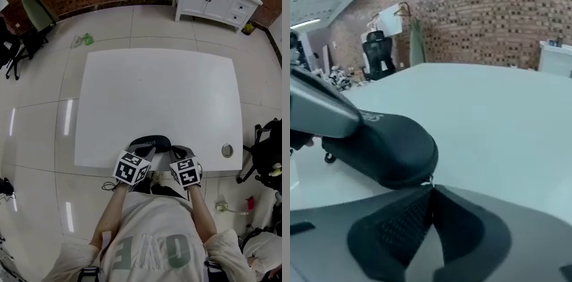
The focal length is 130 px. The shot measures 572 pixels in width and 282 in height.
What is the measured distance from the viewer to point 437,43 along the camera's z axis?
190.4 cm

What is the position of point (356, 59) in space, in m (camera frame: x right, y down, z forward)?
(-2.425, -2.548, 3.484)

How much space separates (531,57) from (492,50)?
541 millimetres

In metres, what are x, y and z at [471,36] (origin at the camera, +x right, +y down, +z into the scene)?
(0.588, -1.490, 1.540)

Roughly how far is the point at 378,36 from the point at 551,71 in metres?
2.266

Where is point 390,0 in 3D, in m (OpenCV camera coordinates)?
(-0.816, -2.687, 1.713)

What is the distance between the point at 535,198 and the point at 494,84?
0.283m

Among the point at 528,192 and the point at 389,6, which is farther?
the point at 389,6

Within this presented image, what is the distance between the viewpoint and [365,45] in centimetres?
152.4

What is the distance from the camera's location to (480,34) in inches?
57.42

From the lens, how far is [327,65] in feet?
15.108

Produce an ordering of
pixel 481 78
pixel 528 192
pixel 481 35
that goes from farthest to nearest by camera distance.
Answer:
pixel 481 35, pixel 481 78, pixel 528 192

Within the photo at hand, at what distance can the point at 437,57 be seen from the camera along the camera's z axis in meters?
2.075

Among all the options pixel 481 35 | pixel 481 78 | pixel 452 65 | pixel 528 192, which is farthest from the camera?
pixel 481 35

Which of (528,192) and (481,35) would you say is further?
(481,35)

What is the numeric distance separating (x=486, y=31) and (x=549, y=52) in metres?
0.931

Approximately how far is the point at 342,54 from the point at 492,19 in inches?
200.78

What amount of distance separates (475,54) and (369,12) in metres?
2.724

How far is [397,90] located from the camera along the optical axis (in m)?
0.358

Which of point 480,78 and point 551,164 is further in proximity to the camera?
point 480,78

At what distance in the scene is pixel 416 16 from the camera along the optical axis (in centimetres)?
173.2

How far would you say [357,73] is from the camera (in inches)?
119.83

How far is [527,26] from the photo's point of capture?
106.1cm
